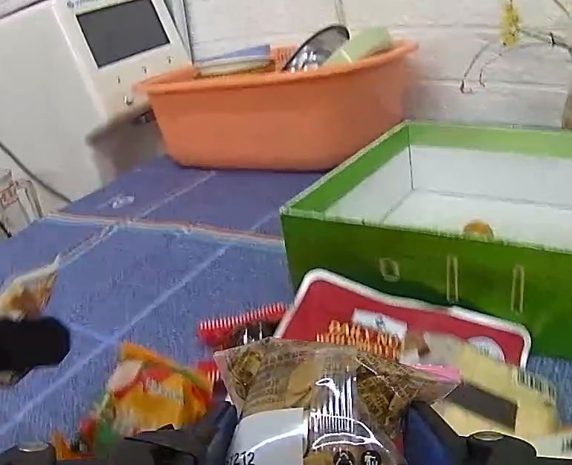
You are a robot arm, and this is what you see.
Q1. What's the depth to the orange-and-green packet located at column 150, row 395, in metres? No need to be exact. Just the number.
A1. 0.27

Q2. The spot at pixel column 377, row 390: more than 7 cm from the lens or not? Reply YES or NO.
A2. YES

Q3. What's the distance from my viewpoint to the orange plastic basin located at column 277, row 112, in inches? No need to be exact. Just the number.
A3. 23

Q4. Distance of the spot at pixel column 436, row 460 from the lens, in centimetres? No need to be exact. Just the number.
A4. 9

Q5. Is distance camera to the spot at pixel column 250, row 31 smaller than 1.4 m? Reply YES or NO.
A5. YES

